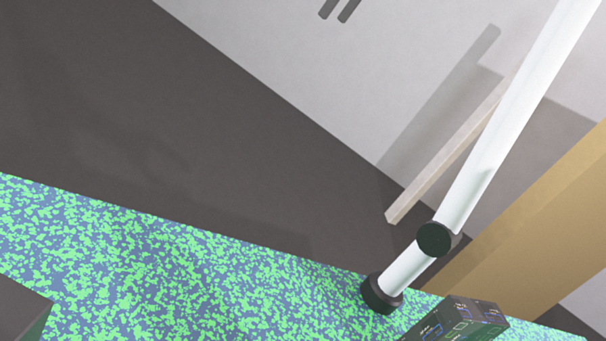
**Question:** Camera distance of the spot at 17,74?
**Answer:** The spot at 17,74 sits about 208.0cm away.

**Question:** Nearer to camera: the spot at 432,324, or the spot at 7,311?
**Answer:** Should be the spot at 7,311.

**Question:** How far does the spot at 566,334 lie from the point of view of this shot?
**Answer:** Somewhere near 100.1cm.

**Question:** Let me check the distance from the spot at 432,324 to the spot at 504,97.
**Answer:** Around 30.7cm.

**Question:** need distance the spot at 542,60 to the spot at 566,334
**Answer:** About 76.2cm, straight-line.

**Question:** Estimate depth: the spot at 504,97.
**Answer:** About 56.7cm from the camera.

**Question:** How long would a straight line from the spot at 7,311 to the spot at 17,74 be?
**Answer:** Somewhere around 215.6cm.

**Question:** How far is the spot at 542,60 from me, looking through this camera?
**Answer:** Looks like 53.0cm.

